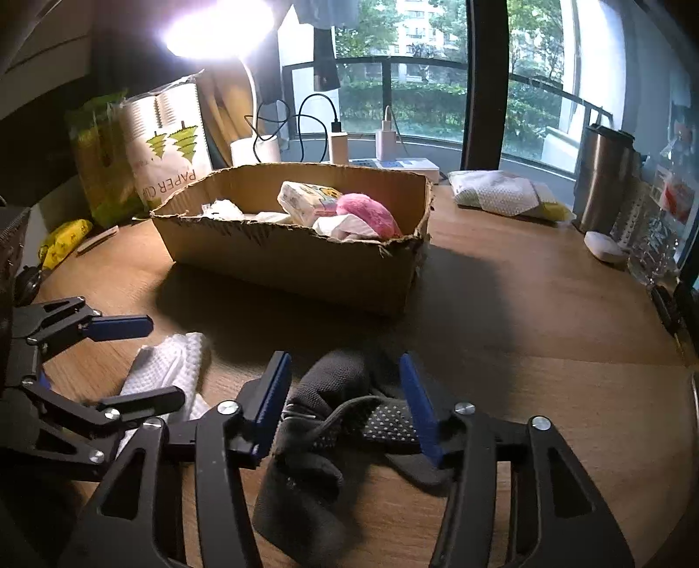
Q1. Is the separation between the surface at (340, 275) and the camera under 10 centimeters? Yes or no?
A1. No

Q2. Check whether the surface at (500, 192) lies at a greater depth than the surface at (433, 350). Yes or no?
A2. Yes

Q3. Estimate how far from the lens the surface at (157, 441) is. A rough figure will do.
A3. 5 centimeters

